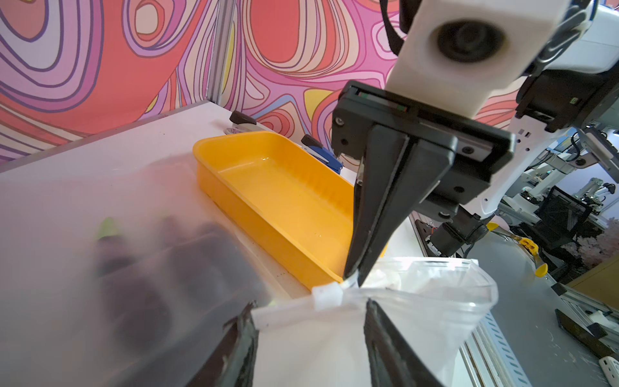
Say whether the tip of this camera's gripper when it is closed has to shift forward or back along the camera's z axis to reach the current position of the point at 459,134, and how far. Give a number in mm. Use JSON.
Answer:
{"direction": "forward", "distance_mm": 32}

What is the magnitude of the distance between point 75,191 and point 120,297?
0.17 m

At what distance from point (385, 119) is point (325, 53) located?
622 millimetres

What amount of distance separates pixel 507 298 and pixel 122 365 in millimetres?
733

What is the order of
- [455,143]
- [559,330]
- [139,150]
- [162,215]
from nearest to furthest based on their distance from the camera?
1. [455,143]
2. [162,215]
3. [139,150]
4. [559,330]

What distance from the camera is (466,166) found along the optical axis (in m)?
0.14

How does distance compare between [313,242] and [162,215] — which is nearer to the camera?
[162,215]

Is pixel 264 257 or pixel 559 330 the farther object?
pixel 559 330

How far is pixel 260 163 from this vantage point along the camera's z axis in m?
0.52

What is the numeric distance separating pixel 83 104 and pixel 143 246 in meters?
0.29

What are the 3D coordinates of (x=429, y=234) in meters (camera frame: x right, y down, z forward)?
(0.320, 0.113, 0.583)

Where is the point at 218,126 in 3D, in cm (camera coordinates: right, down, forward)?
(-24.9, -15.9, 58.2)

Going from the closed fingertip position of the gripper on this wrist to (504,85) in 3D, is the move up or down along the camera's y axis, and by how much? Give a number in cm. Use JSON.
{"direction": "up", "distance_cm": 8.4}

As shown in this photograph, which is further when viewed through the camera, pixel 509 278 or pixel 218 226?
pixel 509 278

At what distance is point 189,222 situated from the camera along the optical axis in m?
0.33

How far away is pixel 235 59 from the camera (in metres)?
0.69

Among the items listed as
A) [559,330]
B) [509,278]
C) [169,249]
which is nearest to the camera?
[169,249]

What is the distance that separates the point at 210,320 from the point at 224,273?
56 millimetres

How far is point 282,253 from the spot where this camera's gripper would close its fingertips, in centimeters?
23.0

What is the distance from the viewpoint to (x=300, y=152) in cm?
51.5

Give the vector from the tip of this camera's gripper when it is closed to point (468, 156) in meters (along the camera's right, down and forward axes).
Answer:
(0.096, -0.069, 0.037)

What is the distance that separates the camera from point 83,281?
22.3cm

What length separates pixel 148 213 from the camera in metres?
0.31

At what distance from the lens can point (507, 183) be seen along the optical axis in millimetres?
419

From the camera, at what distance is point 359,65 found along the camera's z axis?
649mm

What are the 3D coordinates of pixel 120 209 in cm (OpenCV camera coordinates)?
(-26.3, 2.5, 29.8)

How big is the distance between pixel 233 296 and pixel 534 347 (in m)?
0.59
